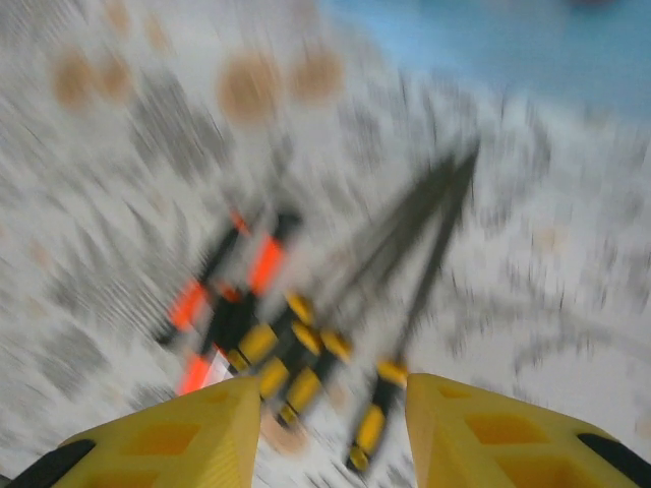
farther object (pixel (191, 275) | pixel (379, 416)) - pixel (191, 275)
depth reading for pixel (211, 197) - 24 centimetres
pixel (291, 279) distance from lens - 22 centimetres
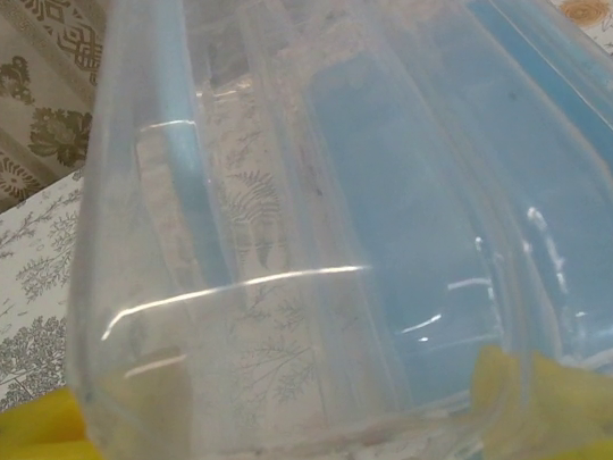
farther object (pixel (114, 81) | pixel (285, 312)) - pixel (114, 81)
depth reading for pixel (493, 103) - 32 centimetres
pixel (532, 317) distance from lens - 24 centimetres
